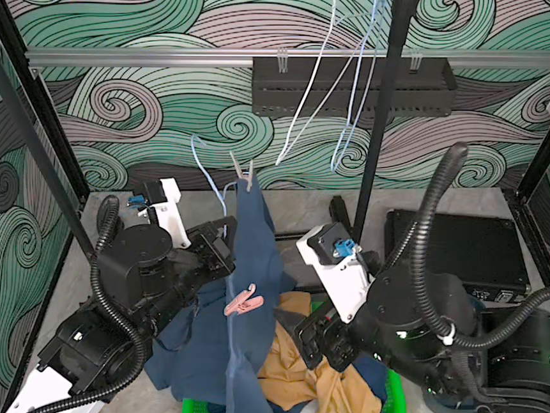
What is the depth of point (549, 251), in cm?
117.7
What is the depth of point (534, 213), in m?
1.25
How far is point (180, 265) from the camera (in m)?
0.54
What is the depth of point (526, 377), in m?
0.34
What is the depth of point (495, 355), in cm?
37.4
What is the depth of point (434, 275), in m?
0.35
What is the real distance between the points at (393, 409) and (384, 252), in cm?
40.9
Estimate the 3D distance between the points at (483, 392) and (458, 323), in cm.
6.8
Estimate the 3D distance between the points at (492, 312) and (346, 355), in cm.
14.6
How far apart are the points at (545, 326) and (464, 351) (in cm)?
7.7
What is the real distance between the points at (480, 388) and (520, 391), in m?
0.03
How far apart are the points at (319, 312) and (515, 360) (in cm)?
17.6
